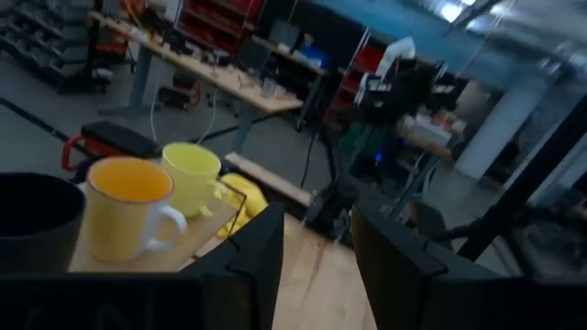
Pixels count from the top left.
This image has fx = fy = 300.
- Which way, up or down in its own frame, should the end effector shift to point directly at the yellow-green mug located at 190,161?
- The gripper should go down.
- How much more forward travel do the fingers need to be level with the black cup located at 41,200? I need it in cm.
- The black cup located at 41,200 is 11.2 cm ahead.
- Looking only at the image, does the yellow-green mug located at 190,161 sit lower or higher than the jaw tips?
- The yellow-green mug located at 190,161 is higher in the image.
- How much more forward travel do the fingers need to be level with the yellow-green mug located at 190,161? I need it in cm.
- The yellow-green mug located at 190,161 is 33.2 cm ahead.
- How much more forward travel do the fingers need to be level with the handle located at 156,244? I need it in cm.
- The handle located at 156,244 is 19.7 cm ahead.
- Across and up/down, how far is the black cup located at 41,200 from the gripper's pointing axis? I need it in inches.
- Shift 8.3 in to the left and 1.9 in down.
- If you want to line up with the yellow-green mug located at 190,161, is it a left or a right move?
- Going by the photo, left.
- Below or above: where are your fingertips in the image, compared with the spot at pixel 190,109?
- In the image, the fingertips are below the spot at pixel 190,109.
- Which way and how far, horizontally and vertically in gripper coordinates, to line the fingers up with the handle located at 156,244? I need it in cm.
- The in-plane displacement from the gripper axis to the handle located at 156,244 amounts to 17.3 cm to the left and 14.6 cm down.
